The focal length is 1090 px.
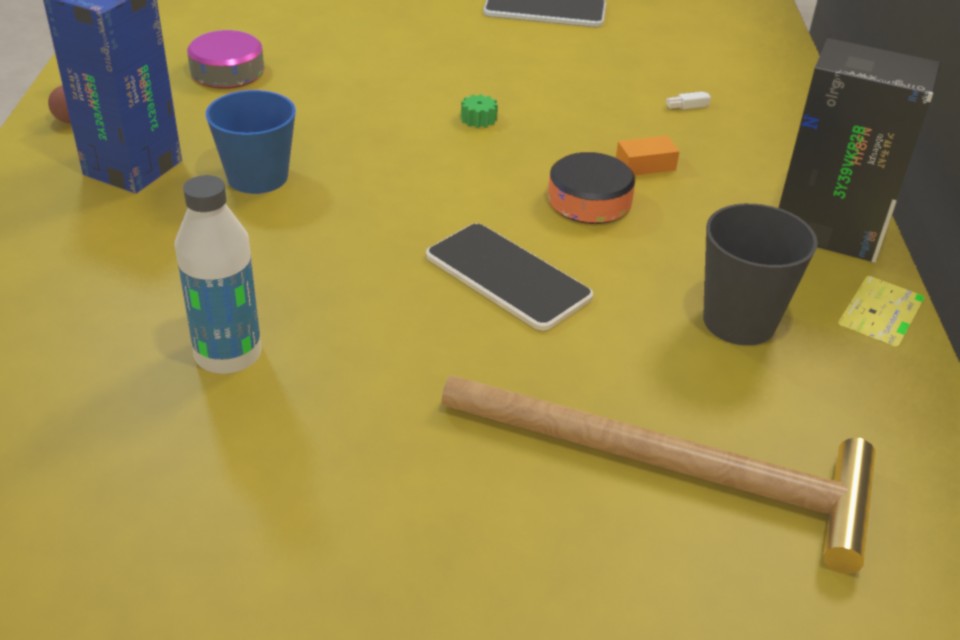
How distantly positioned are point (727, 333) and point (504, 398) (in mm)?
220

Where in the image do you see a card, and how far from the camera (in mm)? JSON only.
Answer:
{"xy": [881, 311], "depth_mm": 982}

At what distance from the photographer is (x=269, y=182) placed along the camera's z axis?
108.1cm

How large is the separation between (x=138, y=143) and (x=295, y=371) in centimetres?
32.2

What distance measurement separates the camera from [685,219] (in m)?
1.08

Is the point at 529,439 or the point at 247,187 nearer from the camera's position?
the point at 529,439

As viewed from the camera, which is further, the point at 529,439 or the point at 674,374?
the point at 674,374

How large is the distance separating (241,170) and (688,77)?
56.3cm

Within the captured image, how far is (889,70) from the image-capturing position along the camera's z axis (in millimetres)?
953

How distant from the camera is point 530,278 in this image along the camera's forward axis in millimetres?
987

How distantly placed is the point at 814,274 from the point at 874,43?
1.583ft

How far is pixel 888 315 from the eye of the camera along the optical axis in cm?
97.8

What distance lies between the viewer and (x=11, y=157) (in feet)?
3.67

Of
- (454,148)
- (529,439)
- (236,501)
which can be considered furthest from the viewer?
(454,148)

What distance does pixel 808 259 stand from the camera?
88.0 cm

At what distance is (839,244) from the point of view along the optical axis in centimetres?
104.3

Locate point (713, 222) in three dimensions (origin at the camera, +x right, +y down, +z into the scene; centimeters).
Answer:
(19.7, -8.2, 92.3)

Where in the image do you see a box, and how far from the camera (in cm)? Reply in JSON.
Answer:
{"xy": [856, 144], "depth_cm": 97.8}

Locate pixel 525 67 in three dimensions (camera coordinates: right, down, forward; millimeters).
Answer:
(55, -304, 1317)
